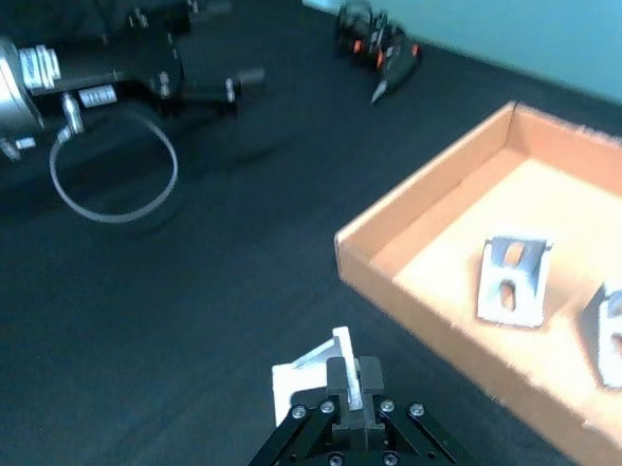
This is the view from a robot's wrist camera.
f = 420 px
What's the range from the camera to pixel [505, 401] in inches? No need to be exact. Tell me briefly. Close to 8 inches.
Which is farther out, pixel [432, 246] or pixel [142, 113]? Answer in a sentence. Pixel [142, 113], it's more distant.
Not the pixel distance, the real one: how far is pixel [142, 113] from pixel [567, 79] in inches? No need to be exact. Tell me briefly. About 26 inches apart.
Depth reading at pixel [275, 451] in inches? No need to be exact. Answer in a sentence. The camera is 5 inches from pixel [275, 451].
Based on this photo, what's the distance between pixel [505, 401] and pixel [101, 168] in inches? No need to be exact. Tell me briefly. Around 15 inches.
